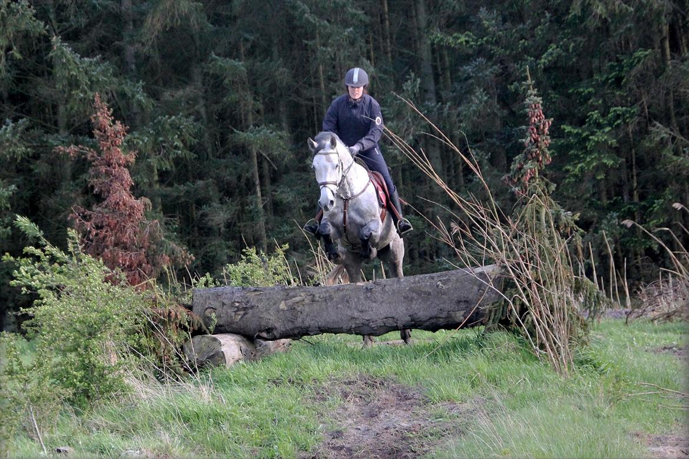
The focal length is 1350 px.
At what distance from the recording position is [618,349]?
1627 cm

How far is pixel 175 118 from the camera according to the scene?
4119 cm

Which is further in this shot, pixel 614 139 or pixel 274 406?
pixel 614 139

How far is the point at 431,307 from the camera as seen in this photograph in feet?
50.5

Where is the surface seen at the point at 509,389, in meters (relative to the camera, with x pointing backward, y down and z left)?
(-12.36, 1.46, -1.51)

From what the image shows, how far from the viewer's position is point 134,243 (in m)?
29.8

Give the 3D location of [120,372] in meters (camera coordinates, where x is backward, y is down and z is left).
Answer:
(-13.88, 1.46, 2.30)

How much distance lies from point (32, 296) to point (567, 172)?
53.3ft

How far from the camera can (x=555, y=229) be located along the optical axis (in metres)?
14.6

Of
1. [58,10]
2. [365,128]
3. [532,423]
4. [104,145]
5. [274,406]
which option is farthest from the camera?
[58,10]

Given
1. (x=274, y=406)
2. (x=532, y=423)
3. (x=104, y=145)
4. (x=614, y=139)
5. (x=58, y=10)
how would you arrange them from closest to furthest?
(x=532, y=423), (x=274, y=406), (x=104, y=145), (x=614, y=139), (x=58, y=10)

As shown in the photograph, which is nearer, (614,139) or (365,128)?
(365,128)

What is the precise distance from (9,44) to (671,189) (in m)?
18.6

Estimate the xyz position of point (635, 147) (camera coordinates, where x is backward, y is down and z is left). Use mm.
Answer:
(-38875, -2349, -8341)

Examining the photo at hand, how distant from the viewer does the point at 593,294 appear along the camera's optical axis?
1473 cm

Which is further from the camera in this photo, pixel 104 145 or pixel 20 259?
pixel 104 145

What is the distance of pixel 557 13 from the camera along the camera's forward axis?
41.6 m

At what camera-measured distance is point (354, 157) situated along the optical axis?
18344mm

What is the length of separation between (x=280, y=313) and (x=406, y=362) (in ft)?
6.54

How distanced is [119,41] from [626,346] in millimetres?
30520

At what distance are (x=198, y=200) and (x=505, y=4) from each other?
1338 centimetres

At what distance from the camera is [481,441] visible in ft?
33.6

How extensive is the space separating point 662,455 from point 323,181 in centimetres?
734
